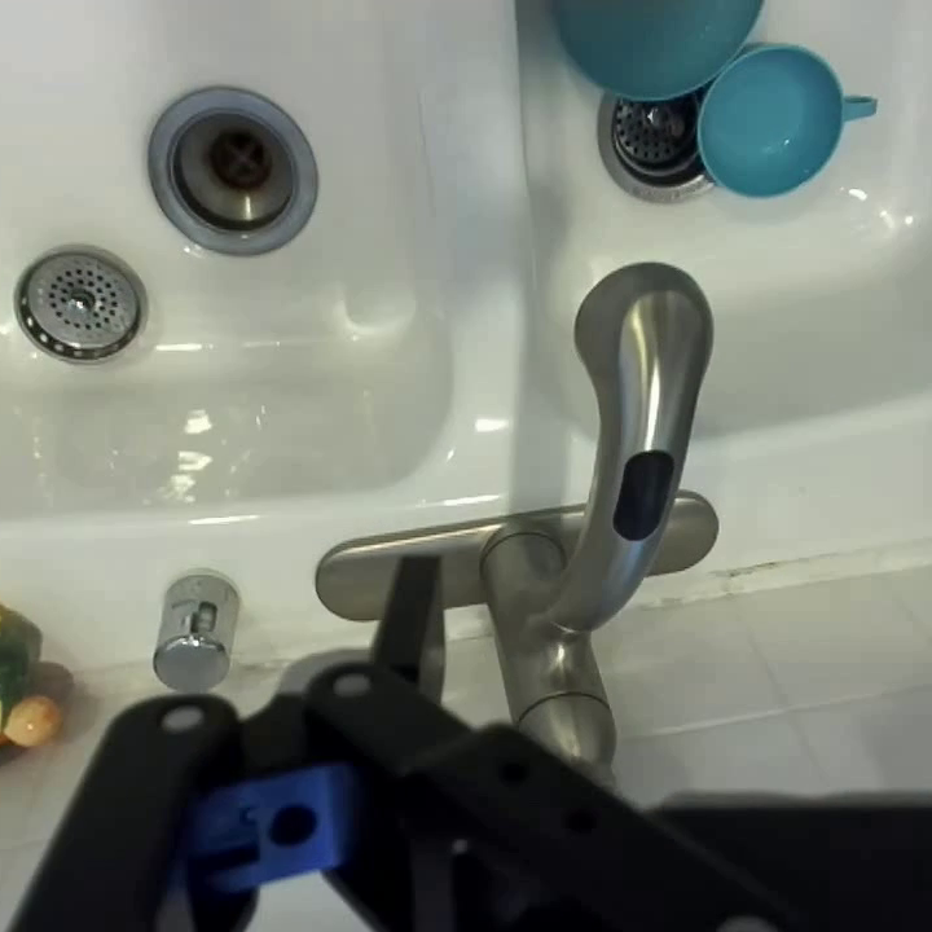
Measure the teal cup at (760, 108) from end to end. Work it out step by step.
Real size ≈ 9.7 cm
Edges: (721, 70), (822, 167)
Size in pixels = √((822 - 721)² + (167 - 70)²) = 140 px
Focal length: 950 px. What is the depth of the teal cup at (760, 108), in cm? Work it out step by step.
Depth = focal length · real size / size in pixels = 950 · 9.7 / 140 = 65.8 cm
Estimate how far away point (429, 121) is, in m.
0.504
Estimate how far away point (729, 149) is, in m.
0.661
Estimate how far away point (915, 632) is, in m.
0.602
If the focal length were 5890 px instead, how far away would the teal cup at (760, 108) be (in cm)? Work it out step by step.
Depth = focal length · real size / size in pixels = 5890 · 9.7 / 140 = 408.1 cm
